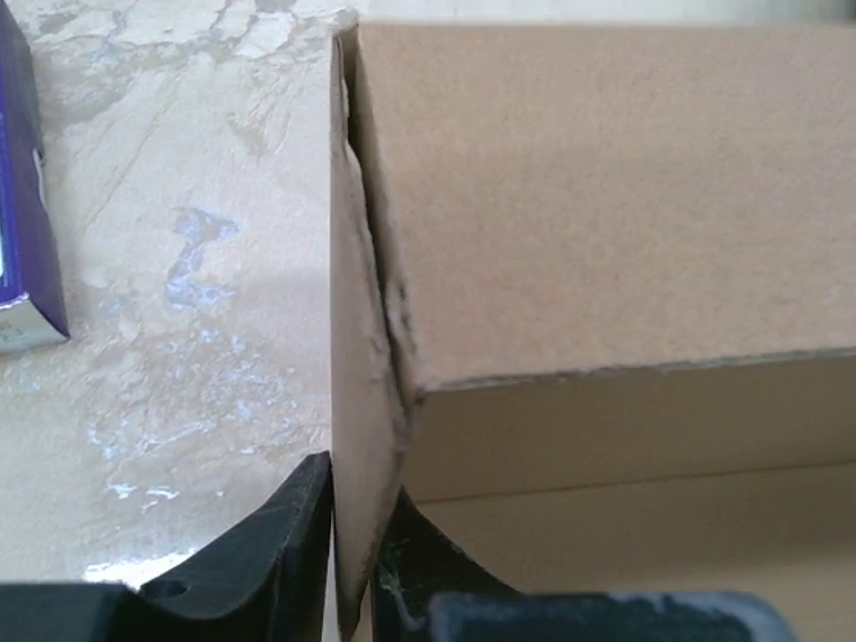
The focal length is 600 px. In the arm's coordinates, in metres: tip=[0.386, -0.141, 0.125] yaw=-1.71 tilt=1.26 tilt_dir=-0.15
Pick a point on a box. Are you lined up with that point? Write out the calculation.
Box: at (599, 227)
Spot straight below the gripper: (349, 473)
Gap right in the image ≈ 0.037 m
Gap up in the image ≈ 0.017 m
Image right, in the arm's axes = (cos(yaw), sin(yaw)) = (cos(-1.71), sin(-1.71)) = (-0.139, -0.990)
Image up, in the arm's axes = (-sin(yaw), cos(yaw)) = (0.990, -0.139)
Move = gap right · image right + gap up · image up = 0.037 · (-0.139, -0.990) + 0.017 · (0.990, -0.139) = (0.012, -0.039) m
Target = tip + move = (0.386, -0.141) + (0.012, -0.039) = (0.398, -0.180) m
Length of the move = √(0.012² + (-0.039)²) = 0.041 m
Lined up (within 0.02 m)? 0.041 ≥ 0.02, so no
